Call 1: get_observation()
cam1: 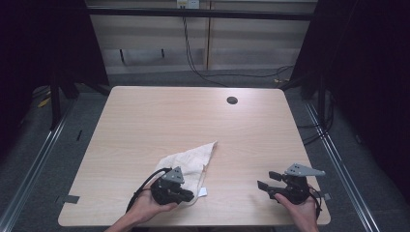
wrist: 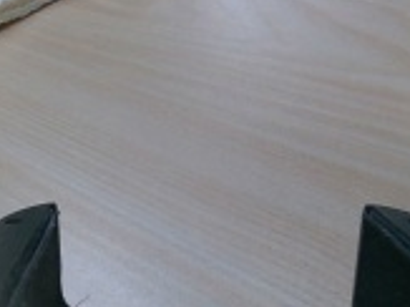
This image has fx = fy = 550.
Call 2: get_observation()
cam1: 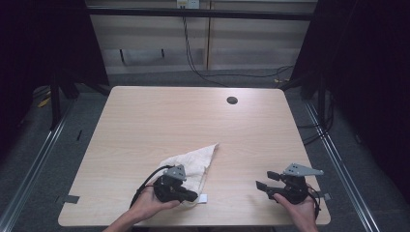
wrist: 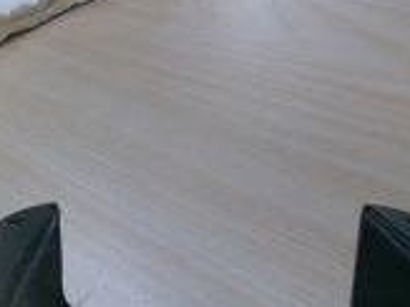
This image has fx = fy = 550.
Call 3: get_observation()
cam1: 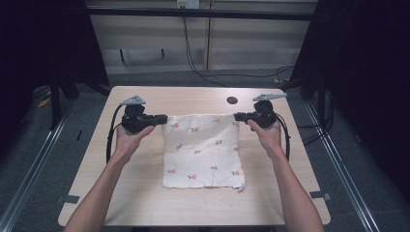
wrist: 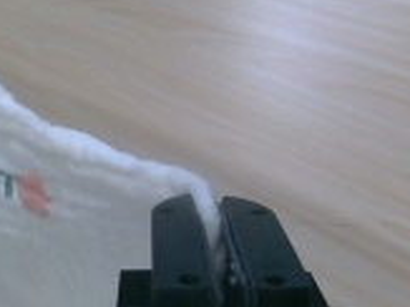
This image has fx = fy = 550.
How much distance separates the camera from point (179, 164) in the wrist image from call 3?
~11.5 in
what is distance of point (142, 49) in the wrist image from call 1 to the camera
~8.8 in
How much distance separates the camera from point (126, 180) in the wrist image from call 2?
~7.0 in
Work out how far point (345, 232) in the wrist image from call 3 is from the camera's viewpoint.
~9.8 in
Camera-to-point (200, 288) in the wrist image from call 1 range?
~5.8 in
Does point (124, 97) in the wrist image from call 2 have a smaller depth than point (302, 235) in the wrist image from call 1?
no
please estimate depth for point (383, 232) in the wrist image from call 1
~3.6 in
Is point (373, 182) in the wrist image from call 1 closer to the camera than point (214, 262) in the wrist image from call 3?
no
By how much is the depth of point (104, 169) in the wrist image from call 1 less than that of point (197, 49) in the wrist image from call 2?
1.5 in
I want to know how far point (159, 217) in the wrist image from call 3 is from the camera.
~3.8 in
